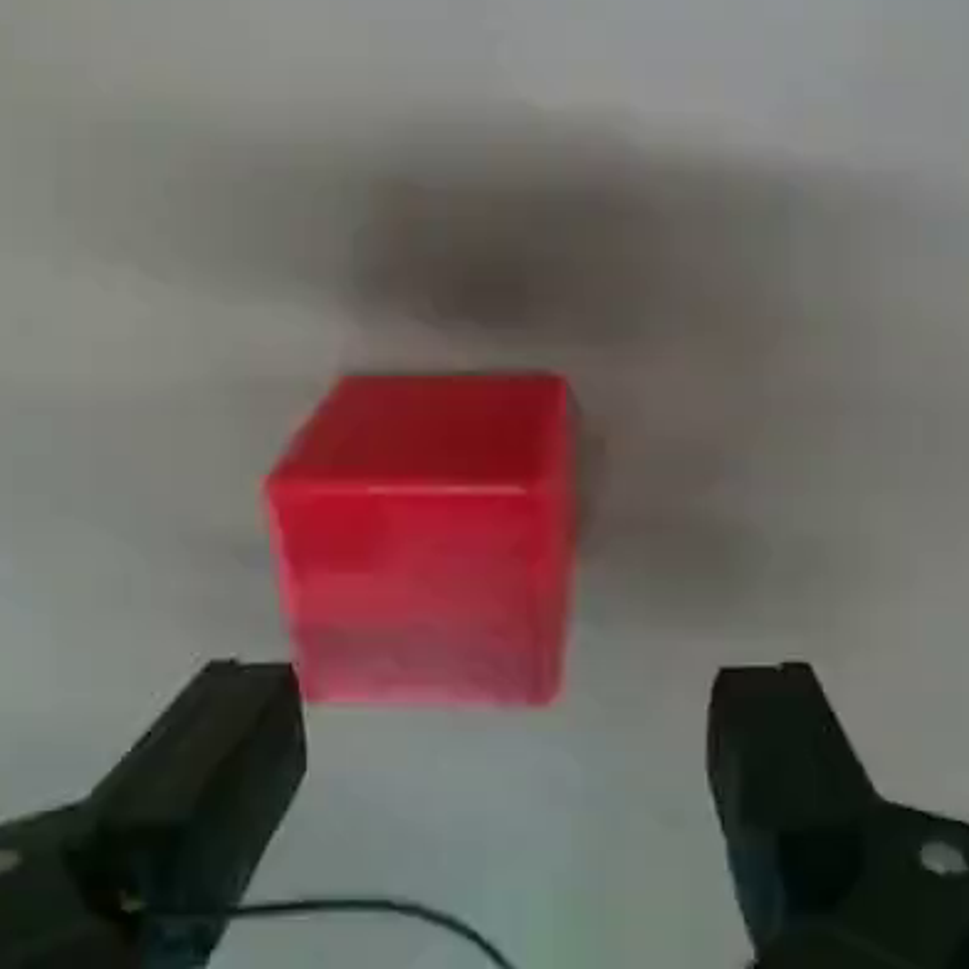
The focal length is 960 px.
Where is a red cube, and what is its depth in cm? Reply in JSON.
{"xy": [421, 493], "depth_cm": 15.8}
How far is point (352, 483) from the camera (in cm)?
15.9
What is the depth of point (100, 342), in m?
0.207
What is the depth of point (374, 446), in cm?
17.1
